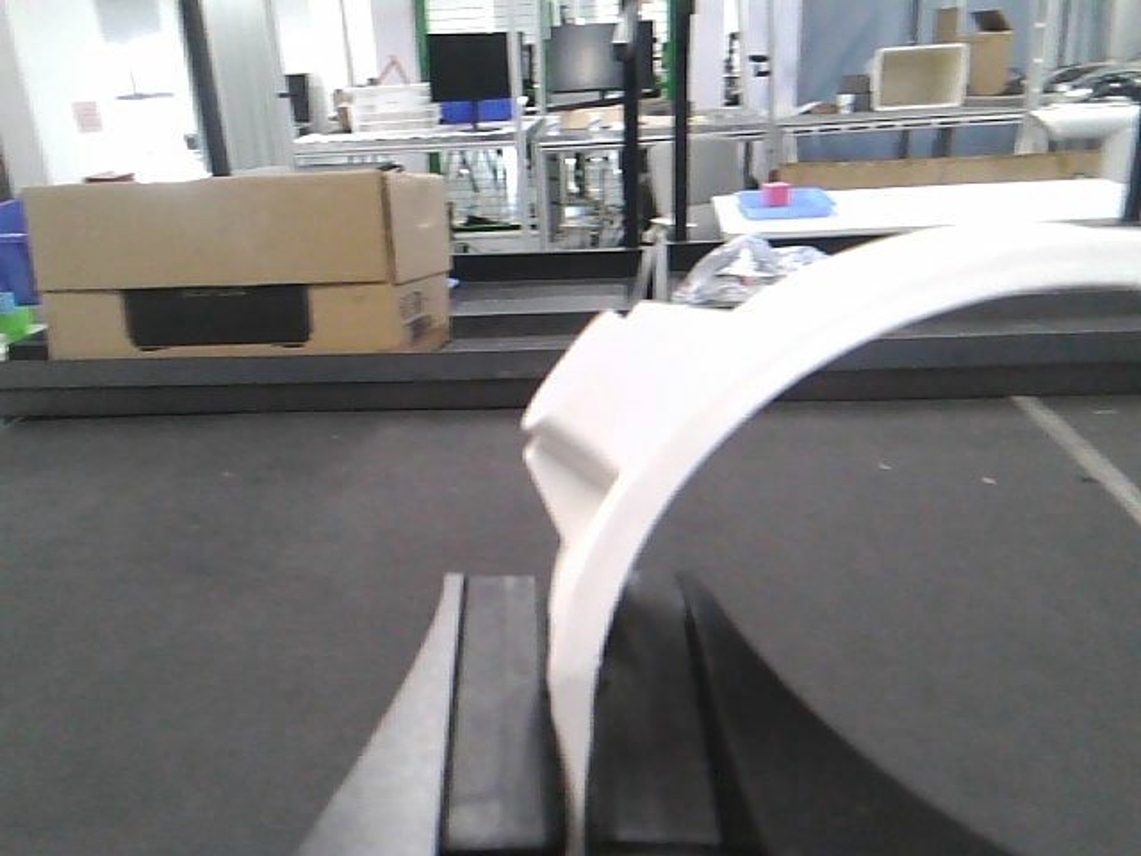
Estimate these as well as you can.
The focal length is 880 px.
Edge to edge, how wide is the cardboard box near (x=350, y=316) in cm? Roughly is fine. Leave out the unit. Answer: 8
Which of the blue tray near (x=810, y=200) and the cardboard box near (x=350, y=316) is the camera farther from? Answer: blue tray
